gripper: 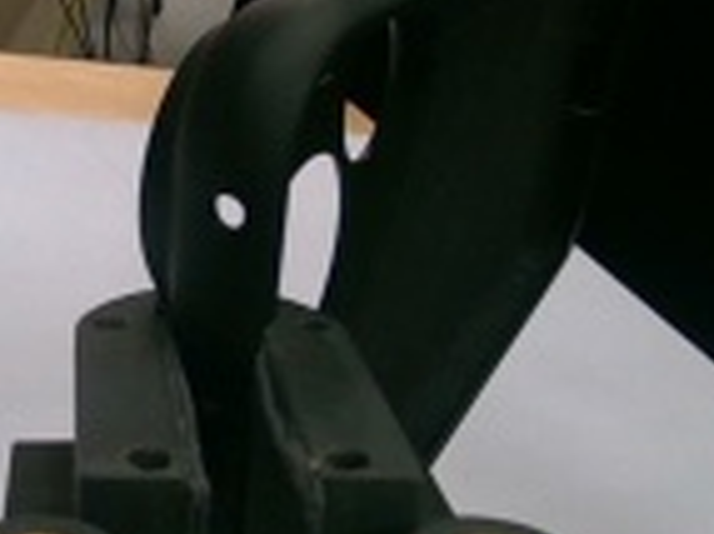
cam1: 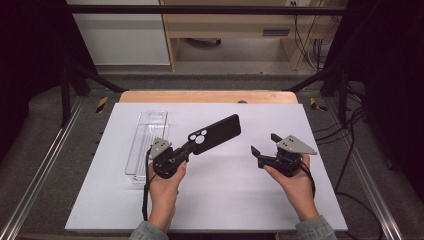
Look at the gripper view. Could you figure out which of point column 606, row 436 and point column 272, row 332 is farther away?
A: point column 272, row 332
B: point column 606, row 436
B: point column 606, row 436
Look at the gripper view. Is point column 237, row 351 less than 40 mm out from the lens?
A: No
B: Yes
A: No
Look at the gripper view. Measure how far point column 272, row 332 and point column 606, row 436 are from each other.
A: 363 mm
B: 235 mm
A: 363 mm
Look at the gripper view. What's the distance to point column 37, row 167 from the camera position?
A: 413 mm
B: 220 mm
A: 413 mm
